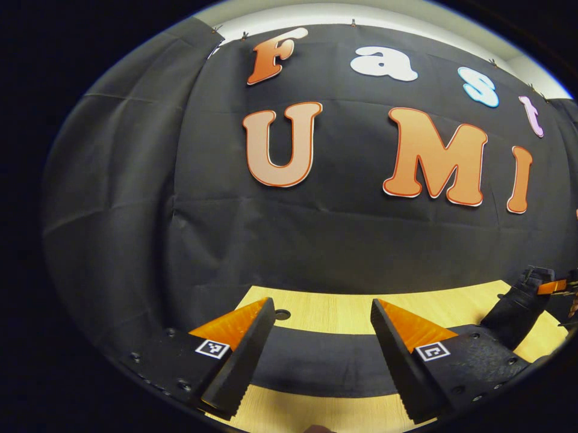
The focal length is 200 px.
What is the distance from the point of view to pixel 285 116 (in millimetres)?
563

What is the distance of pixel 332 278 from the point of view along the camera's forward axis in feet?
2.13

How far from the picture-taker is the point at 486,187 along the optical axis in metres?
0.36

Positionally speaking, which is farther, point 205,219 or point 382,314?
point 205,219

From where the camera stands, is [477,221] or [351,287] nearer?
[477,221]

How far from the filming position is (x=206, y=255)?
0.73 metres

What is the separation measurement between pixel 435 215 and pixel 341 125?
428mm

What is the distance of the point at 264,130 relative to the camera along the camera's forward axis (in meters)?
0.60

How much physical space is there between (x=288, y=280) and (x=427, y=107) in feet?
2.80

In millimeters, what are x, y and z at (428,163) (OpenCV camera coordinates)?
(393, -181, 427)

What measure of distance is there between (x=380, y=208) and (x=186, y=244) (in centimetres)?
72.6

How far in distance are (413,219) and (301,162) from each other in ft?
1.33

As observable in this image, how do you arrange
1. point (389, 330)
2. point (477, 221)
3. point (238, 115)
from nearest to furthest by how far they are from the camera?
point (389, 330), point (477, 221), point (238, 115)

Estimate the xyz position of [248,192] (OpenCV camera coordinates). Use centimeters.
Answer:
(-15.2, -10.1, 69.6)

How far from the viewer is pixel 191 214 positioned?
68.9 centimetres

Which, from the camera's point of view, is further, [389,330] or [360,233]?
[360,233]

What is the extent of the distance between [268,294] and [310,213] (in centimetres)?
39.0

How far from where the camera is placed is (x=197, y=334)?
0.08 m

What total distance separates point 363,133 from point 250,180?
42.8 centimetres

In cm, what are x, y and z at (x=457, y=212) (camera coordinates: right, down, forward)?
(51.1, -1.8, 42.6)

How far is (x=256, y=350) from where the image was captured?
0.295 feet

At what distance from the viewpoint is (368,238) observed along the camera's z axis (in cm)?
56.3

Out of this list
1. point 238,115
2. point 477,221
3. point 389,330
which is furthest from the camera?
point 238,115
